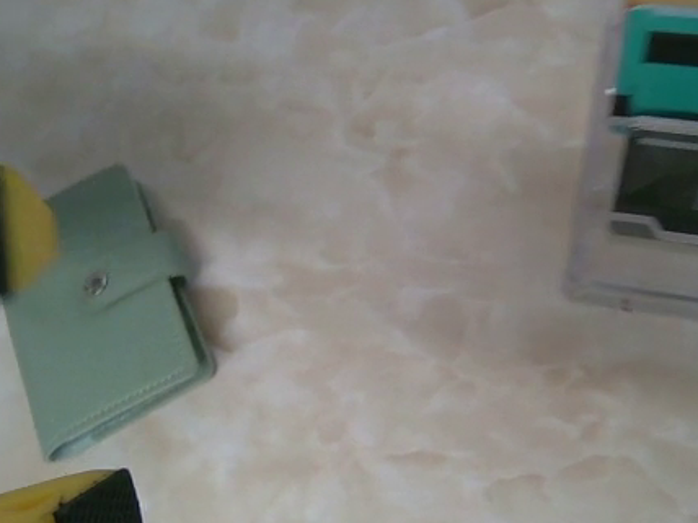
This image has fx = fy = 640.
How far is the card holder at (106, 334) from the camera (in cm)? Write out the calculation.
Real size ≈ 7.9 cm
Opposite edges: (10, 333), (185, 286)
Size in the image = √((185 − 10)² + (333 − 286)²) = 181 px
Distance from the camera = focal length × real size ÷ size in the image = 640 × 7.9 ÷ 181 = 27.9 cm
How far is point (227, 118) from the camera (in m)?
0.302
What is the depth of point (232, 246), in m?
0.281
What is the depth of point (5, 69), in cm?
33.2
